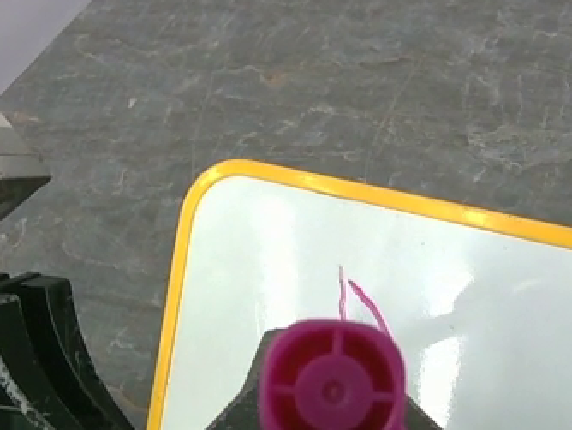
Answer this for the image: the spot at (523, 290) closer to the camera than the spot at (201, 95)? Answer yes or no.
yes
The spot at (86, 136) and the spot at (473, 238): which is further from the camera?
spot at (86, 136)
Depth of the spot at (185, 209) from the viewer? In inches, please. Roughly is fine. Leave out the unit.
10
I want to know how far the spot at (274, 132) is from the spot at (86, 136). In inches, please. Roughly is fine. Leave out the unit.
7
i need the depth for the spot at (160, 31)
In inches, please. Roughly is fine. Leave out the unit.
24
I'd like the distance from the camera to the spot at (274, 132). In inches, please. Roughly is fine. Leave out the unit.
20
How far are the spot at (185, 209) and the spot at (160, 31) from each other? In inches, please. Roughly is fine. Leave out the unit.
16
